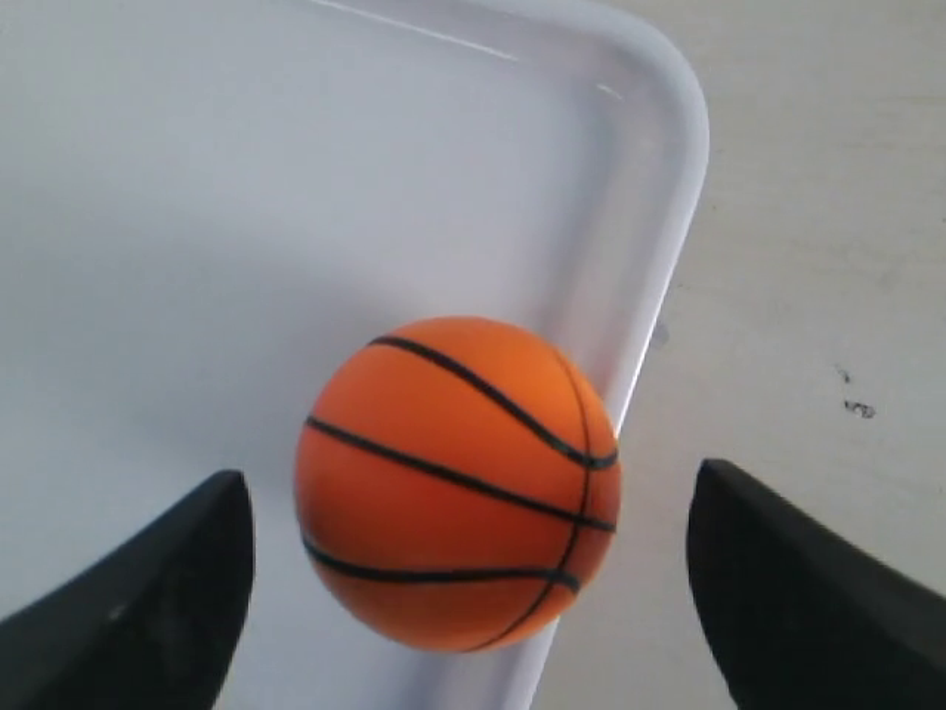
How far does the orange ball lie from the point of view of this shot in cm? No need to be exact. About 11 centimeters
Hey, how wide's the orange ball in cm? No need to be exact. About 5 centimeters
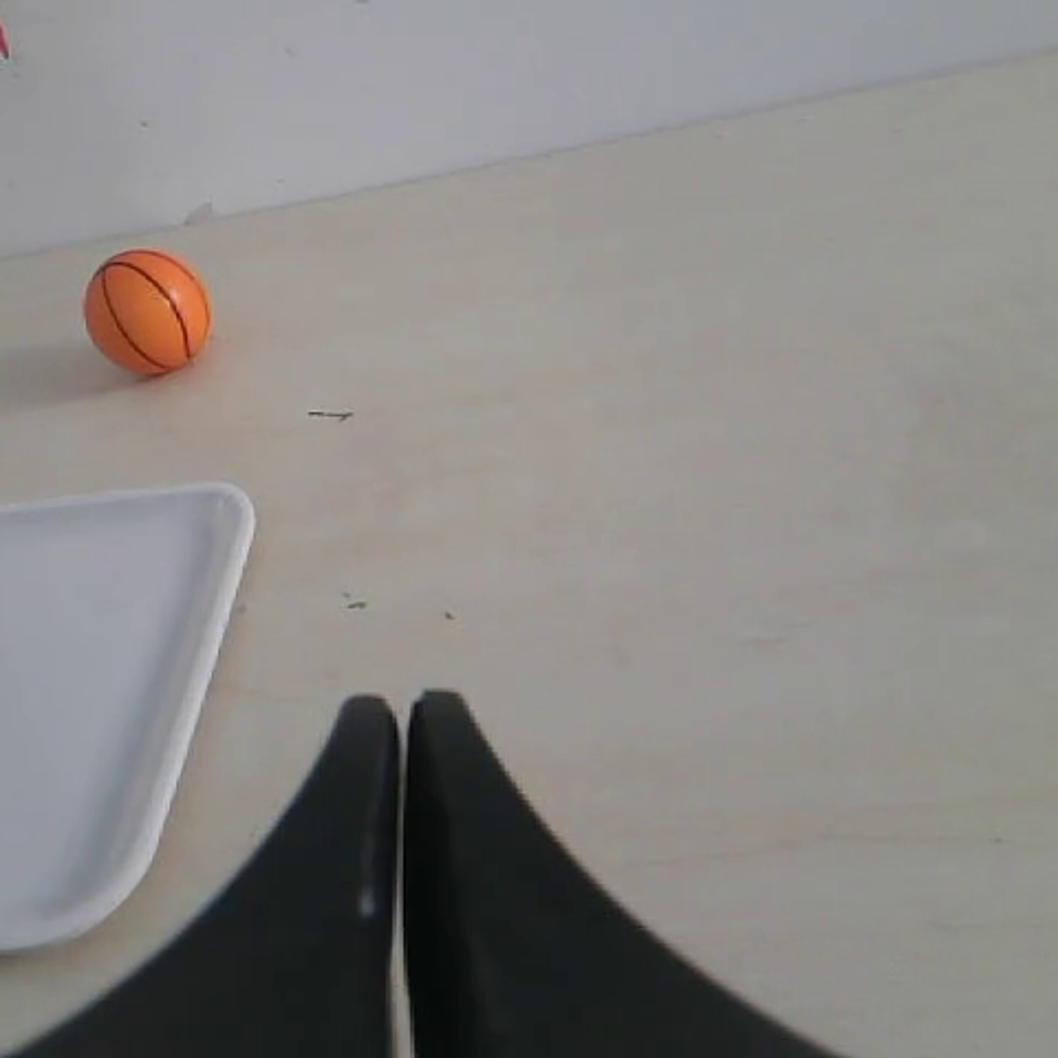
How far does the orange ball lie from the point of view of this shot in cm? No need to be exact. About 50 centimeters
